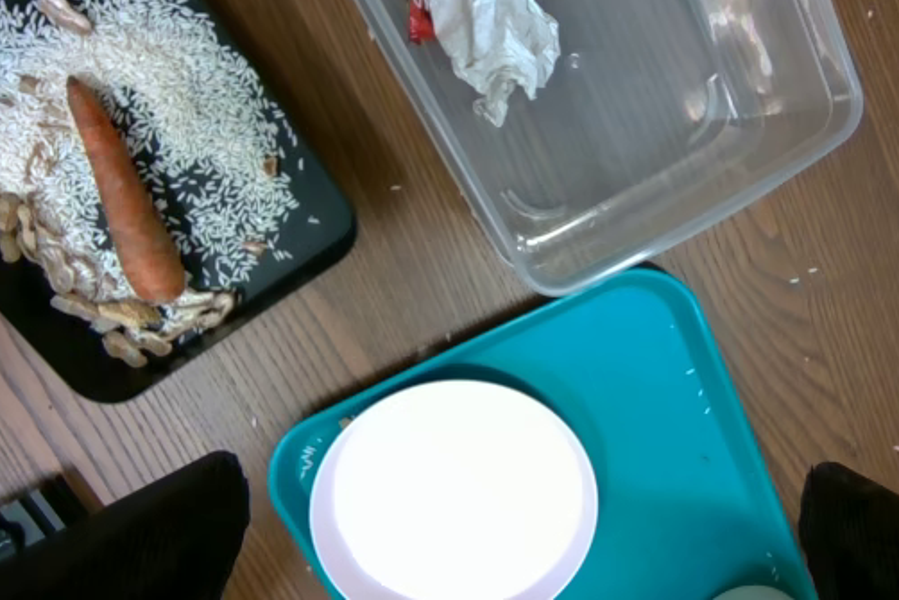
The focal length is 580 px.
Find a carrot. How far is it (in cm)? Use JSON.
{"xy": [144, 244], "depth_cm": 31.2}
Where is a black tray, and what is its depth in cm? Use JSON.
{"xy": [97, 375], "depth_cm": 33.6}
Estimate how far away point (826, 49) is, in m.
0.355
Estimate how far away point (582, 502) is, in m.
0.389
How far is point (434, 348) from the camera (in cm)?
37.4
